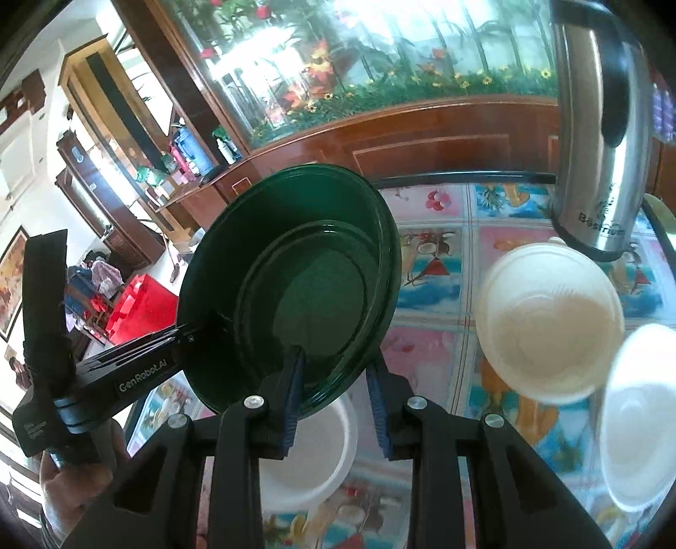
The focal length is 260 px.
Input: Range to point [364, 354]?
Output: It's 0.106 m away.
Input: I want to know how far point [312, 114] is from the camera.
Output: About 0.985 m from the camera.
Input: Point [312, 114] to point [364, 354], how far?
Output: Approximately 1.191 m.
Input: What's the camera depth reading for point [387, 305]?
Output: 0.109 m from the camera.
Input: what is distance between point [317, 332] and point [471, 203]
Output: Roughly 0.298 m.
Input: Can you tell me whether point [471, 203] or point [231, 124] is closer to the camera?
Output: Point [471, 203], by the look of it.
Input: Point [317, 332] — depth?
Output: Roughly 0.176 m.
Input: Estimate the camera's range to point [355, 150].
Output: The camera is 1.034 m from point [355, 150].
